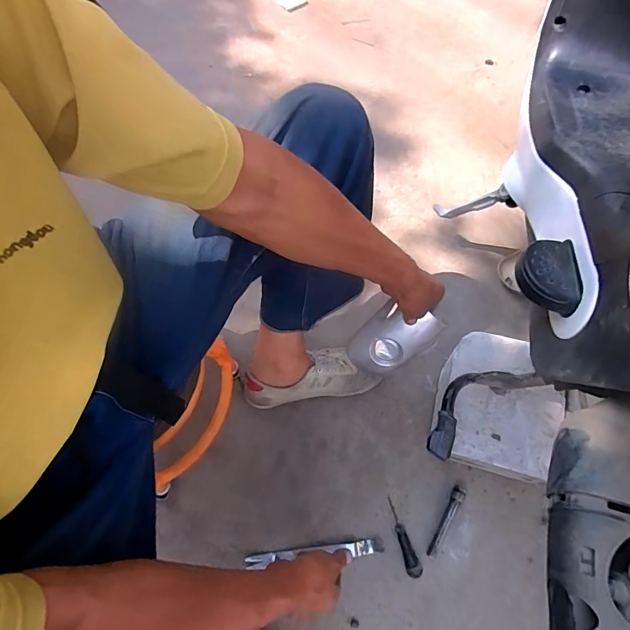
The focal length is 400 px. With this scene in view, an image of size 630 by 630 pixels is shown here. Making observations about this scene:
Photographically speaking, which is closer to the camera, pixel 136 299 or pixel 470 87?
pixel 136 299

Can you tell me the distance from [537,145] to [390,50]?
0.823 meters

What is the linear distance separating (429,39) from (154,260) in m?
1.216

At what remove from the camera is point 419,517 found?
0.695m

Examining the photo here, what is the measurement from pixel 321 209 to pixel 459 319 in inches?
21.53

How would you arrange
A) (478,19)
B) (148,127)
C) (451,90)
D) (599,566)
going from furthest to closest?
(478,19) → (451,90) → (599,566) → (148,127)

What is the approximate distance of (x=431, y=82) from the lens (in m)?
1.156

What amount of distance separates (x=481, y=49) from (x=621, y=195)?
3.187 feet

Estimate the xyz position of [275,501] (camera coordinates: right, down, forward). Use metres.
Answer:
(-0.070, 0.331, 0.707)

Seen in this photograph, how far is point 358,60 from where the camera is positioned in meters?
1.184

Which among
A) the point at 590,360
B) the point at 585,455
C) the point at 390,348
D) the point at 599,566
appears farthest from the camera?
the point at 390,348

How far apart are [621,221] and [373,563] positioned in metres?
0.618

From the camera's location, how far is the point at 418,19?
123.6cm

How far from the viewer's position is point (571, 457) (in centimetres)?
37.8

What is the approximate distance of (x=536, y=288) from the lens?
0.495 metres

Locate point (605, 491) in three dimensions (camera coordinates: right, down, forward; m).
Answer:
(0.253, 0.154, 0.347)

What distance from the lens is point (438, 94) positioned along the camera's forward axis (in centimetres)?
113.6

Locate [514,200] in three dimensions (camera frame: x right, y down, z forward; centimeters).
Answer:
(35.3, -20.2, 70.4)

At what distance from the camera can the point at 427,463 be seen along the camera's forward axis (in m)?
0.736

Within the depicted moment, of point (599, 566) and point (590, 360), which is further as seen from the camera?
point (590, 360)

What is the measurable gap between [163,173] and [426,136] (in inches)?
37.53

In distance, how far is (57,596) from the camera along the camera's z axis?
27.7 centimetres

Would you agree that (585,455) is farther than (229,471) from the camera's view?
No
